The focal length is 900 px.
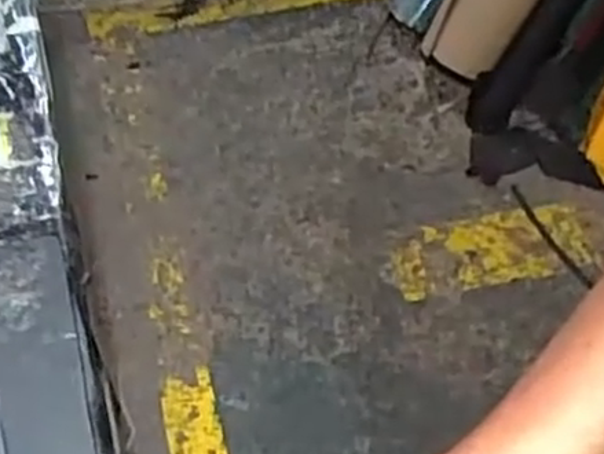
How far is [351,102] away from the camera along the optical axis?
177.1 centimetres

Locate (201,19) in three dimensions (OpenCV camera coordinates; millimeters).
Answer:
(-212, -437, 1902)

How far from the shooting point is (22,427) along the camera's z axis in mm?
435

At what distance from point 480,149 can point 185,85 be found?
58.9 cm

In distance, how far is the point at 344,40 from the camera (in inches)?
72.52

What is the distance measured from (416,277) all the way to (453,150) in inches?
11.75

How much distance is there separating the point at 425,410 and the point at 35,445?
1052mm

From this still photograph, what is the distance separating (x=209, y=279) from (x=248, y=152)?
29.8 centimetres

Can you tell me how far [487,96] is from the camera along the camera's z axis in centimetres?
173.1

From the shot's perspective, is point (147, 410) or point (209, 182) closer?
point (147, 410)

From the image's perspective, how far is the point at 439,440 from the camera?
1402mm

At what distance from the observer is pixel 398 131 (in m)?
1.745

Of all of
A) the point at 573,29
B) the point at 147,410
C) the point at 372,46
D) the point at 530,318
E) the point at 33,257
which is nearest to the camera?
the point at 33,257

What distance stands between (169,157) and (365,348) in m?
0.547

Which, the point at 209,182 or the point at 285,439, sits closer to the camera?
the point at 285,439

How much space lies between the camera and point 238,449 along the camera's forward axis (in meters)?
1.359

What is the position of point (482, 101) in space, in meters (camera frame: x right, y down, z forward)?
(0.340, -0.238, 1.736)

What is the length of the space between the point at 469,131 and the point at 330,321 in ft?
1.652

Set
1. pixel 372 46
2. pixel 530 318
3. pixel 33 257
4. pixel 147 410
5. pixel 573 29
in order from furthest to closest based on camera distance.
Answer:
pixel 372 46 > pixel 573 29 > pixel 530 318 > pixel 147 410 > pixel 33 257

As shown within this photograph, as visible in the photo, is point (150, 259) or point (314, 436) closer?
point (314, 436)

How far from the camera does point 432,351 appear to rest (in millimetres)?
1469

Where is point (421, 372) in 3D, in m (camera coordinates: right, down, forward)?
(0.189, 0.230, 1.444)

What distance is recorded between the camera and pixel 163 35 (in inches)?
73.52
